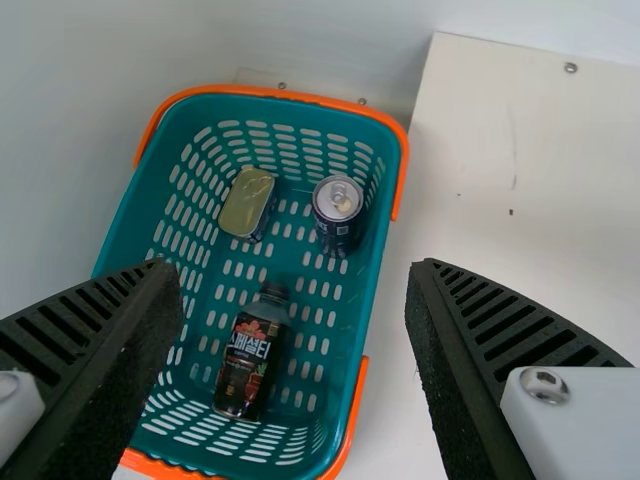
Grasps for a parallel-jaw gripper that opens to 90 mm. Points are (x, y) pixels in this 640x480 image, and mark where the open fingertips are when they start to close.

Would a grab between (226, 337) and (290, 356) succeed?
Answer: Yes

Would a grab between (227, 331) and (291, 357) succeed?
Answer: Yes

